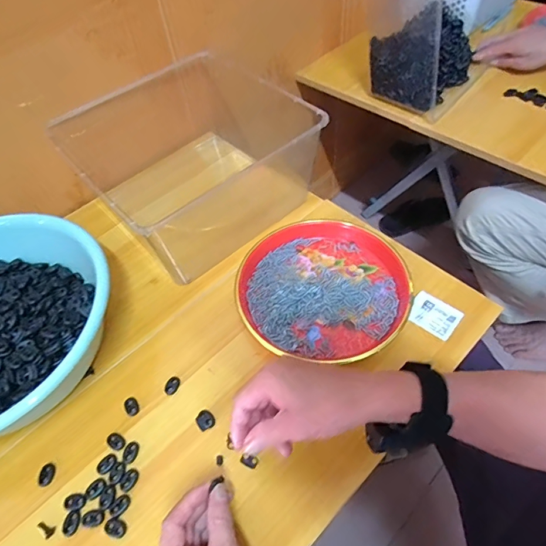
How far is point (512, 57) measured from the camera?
0.764 meters

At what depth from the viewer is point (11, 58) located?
51.2 cm

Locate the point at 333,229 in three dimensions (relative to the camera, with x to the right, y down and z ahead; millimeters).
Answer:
(89, -63, 598)

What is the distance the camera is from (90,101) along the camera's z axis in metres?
0.590

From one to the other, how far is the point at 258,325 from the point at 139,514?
0.234m

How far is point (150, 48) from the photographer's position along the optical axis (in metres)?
0.598

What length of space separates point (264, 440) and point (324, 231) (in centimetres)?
32.6

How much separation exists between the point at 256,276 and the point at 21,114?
1.237 feet

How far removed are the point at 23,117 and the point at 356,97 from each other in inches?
22.37

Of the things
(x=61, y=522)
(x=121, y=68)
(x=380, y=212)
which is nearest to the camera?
(x=61, y=522)

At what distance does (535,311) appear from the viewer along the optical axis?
2.751 ft

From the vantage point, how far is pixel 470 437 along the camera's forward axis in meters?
0.351

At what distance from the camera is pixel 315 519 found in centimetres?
40.8

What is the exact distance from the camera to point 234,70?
0.725 m

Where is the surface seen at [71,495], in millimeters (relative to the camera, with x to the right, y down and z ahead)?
(-205, 227, 420)

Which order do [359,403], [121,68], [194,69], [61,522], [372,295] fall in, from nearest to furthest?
[359,403]
[61,522]
[372,295]
[121,68]
[194,69]

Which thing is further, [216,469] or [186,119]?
[186,119]

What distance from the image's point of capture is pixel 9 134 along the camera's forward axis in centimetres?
54.4

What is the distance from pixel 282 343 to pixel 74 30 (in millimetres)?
486

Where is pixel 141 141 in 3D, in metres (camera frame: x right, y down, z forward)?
(-0.217, -0.216, 0.678)

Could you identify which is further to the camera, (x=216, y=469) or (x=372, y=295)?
(x=372, y=295)

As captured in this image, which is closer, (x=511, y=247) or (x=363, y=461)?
(x=363, y=461)

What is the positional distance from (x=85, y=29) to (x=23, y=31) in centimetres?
7.5
